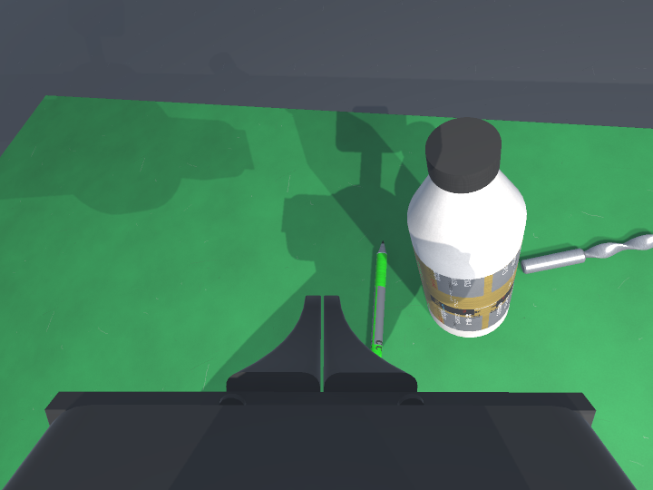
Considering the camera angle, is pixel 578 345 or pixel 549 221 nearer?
pixel 578 345

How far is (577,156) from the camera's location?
35.9 centimetres

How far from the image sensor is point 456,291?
0.806ft

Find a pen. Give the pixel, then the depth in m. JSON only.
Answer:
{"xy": [379, 301], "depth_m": 0.340}

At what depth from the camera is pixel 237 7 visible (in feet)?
6.048

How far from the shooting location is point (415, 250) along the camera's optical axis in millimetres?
240

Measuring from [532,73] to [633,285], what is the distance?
1.146 metres

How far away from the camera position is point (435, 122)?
1.363 ft

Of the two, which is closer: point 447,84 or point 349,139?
point 349,139

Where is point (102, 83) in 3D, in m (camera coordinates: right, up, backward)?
(-0.944, 0.677, -1.864)

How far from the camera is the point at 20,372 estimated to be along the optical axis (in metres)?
0.417

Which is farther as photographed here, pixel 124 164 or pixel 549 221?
pixel 124 164

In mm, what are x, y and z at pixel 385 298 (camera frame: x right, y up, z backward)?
(47, -42, -349)

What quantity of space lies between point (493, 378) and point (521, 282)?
7.4 centimetres

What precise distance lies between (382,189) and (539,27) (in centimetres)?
125.3

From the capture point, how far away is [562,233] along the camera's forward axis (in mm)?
333

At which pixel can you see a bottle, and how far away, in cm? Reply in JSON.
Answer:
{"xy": [466, 228], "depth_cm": 20.1}

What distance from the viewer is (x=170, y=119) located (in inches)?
20.88

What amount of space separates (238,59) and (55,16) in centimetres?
131.6
